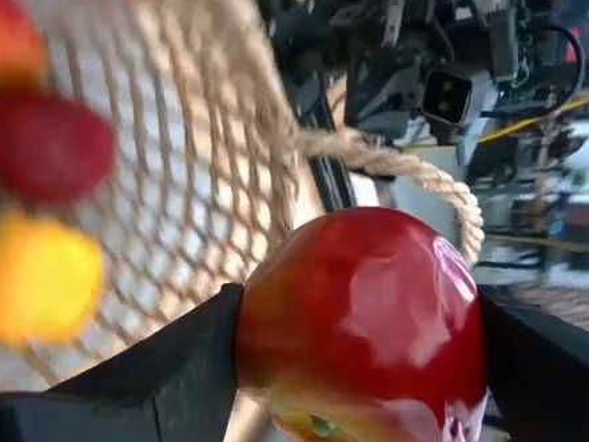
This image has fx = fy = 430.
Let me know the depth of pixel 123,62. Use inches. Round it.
12 inches.
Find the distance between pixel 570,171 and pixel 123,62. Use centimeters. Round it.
They're about 542 centimeters apart.
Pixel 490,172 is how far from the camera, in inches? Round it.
Pixel 490,172 sits about 202 inches away.
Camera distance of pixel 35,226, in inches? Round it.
It's about 11 inches away.
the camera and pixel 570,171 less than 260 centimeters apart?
nope
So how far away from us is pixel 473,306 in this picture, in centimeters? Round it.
Pixel 473,306 sits about 9 centimeters away.
